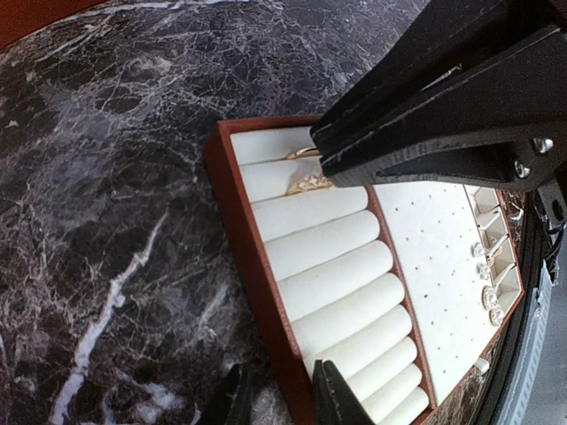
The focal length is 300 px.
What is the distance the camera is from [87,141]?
0.102 metres

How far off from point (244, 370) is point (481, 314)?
15.0 cm

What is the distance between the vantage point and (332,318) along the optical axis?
10.5cm

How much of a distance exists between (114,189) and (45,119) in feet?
0.146

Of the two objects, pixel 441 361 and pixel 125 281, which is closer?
pixel 125 281

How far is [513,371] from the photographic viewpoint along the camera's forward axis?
19.9cm

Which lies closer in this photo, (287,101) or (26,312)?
(26,312)

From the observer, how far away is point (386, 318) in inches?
4.55

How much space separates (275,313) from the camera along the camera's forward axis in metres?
0.097

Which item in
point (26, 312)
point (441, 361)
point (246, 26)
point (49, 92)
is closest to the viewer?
point (26, 312)

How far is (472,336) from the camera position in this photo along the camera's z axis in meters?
0.140

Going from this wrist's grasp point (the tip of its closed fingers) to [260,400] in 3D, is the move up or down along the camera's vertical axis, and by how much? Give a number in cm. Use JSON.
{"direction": "down", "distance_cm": 2.0}

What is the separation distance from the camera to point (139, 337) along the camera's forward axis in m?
0.094

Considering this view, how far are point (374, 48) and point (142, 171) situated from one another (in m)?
0.202

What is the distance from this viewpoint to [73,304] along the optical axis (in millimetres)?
86

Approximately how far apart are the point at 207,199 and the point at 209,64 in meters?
0.071

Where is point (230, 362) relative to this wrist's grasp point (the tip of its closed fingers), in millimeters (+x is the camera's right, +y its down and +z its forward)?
(-20, 2, 13)

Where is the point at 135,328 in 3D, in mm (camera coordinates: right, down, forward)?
(-49, 40, 94)

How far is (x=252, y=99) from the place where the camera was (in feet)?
0.467

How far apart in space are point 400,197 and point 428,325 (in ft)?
0.207

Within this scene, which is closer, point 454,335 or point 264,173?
point 264,173

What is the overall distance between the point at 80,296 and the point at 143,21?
0.134m

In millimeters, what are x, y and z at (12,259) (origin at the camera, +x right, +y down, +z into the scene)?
(-93, 16, 79)

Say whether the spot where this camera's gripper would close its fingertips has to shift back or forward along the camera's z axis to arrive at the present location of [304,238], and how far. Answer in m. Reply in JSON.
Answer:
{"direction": "forward", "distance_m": 0.018}

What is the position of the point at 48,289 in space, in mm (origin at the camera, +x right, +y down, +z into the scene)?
(-79, 26, 83)

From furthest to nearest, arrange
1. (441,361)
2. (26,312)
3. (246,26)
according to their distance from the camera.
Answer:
(246,26), (441,361), (26,312)

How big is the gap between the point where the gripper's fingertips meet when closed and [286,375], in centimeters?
1.0
